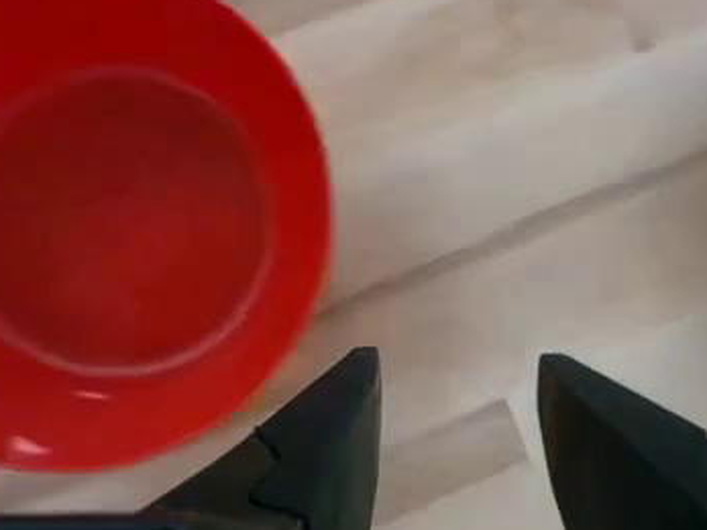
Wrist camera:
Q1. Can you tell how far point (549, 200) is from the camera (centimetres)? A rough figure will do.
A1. 21 centimetres.

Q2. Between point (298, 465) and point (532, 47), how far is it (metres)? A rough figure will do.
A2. 0.18 metres.

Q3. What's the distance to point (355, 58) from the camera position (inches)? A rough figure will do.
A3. 8 inches.

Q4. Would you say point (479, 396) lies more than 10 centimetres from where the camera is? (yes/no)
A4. Yes.

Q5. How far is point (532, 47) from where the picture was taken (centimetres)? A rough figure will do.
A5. 21 centimetres.

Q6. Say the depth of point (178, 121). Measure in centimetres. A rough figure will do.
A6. 20 centimetres.

